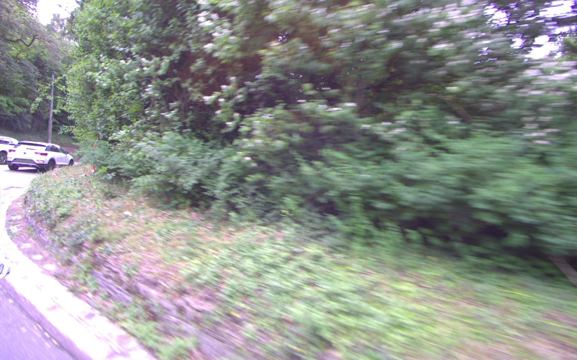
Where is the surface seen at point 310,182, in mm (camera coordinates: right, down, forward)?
(242, -61, 3410)

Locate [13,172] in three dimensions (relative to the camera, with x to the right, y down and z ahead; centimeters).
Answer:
(-1366, -75, 1467)

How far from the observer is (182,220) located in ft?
13.0

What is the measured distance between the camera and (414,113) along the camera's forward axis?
302 centimetres

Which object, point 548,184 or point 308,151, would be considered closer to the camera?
point 548,184

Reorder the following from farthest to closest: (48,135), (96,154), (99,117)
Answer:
(48,135) → (99,117) → (96,154)

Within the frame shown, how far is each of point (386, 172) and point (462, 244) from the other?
96 cm

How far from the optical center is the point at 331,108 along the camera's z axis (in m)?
3.08

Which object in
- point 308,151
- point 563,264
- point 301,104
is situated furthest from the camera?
point 308,151

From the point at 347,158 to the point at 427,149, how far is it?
82 cm

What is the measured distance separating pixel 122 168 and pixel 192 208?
2.21 metres

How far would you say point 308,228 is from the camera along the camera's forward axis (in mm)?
3200

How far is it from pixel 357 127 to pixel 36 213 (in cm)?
560

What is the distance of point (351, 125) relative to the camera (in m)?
3.05

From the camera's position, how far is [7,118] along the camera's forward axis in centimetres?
2882

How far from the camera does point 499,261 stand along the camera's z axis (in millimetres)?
2461

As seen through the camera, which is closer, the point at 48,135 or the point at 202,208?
the point at 202,208

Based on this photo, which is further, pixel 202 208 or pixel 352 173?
pixel 202 208

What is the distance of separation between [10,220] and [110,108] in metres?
2.77

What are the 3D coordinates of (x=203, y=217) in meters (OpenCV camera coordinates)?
(-1.18, 0.38, 4.06)

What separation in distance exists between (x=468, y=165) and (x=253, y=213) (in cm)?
244

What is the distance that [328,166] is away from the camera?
11.2 ft

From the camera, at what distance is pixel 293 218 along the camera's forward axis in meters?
3.52
